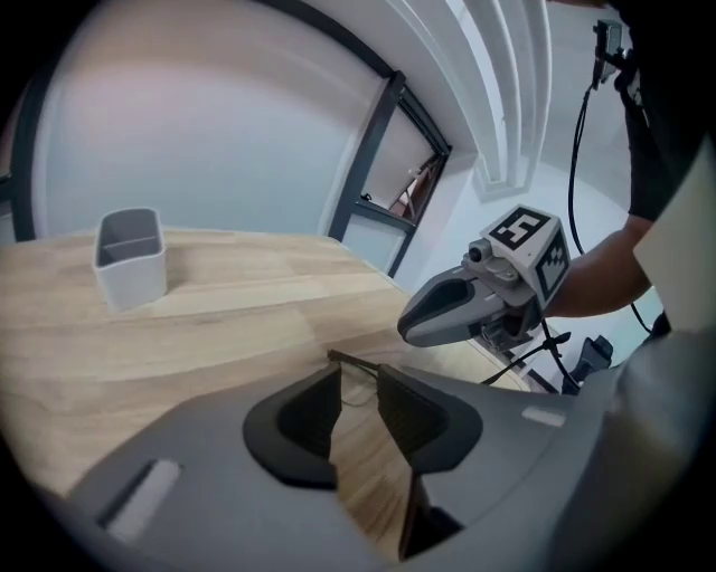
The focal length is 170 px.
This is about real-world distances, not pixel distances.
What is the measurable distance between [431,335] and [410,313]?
36 millimetres

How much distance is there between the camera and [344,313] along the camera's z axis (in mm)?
272

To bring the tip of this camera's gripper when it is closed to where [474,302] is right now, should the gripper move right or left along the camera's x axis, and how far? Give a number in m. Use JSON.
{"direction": "right", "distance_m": 0.110}

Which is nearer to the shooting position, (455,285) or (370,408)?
(370,408)

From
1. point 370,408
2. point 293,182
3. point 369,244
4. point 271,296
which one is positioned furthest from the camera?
point 369,244

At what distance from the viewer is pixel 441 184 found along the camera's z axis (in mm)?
1405

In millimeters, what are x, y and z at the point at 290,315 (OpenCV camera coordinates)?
(-91, 46, 224)

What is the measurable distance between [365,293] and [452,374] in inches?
8.90

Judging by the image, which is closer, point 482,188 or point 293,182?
point 293,182

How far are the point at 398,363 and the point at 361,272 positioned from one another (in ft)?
0.957

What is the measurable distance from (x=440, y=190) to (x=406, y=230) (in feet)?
1.722

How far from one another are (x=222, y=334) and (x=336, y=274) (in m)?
0.272

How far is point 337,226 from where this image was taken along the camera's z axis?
3.456ft

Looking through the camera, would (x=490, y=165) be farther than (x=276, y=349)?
Yes

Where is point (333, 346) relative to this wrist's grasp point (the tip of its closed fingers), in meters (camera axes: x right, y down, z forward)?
(-0.035, 0.028, 0.094)

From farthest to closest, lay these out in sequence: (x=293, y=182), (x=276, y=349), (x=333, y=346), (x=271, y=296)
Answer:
(x=293, y=182), (x=271, y=296), (x=333, y=346), (x=276, y=349)

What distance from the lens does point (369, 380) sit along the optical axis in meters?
0.177

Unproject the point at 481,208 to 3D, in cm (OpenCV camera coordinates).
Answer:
(176.1, -104.9, 191.9)

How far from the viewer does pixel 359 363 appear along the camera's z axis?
187mm

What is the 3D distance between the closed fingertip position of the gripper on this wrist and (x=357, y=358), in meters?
0.100

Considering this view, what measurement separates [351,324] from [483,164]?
92.74 inches

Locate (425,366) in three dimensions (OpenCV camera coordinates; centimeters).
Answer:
(10.3, 12.4, 22.2)

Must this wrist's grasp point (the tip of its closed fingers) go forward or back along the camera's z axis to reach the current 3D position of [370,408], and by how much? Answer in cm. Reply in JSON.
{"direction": "forward", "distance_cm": 3.6}

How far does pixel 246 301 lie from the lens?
0.212 meters

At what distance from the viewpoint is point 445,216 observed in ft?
4.633

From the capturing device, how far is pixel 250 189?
0.669 meters

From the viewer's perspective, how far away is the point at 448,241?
163.8 centimetres
